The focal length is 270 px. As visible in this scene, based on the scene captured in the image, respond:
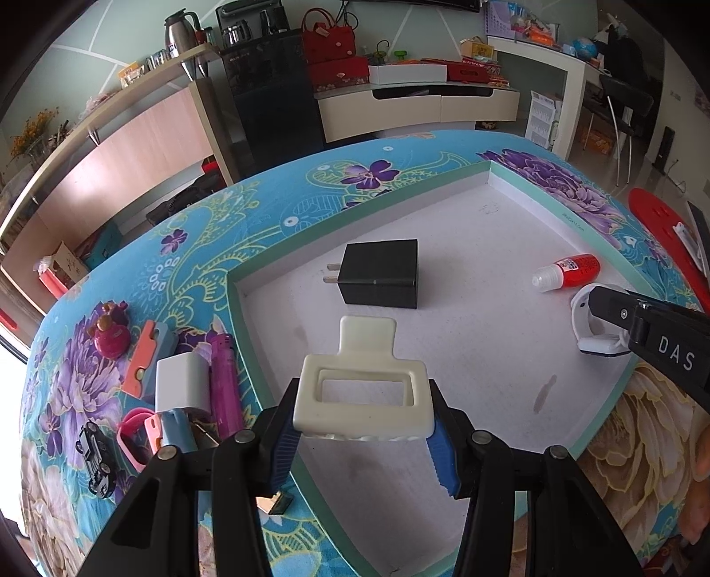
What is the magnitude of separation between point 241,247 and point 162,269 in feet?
0.35

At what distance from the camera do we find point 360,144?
1.092 ft

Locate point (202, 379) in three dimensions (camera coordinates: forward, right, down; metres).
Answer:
(0.164, -0.111, 0.046)

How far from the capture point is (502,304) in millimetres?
179

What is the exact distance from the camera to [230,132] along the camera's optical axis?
3.470 feet

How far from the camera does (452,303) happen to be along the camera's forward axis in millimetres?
184

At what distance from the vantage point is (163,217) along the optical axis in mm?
921

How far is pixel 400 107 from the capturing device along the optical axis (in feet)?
3.43

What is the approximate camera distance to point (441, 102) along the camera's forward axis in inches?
42.26

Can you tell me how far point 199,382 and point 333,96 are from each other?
124.8 cm

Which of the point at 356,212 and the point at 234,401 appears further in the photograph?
the point at 356,212

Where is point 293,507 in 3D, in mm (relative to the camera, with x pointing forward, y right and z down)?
(125, -38, 112)

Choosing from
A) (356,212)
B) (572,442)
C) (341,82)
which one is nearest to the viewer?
(572,442)

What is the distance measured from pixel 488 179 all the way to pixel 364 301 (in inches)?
8.52

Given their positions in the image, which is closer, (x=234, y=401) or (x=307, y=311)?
(x=234, y=401)

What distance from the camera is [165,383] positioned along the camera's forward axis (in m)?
0.15
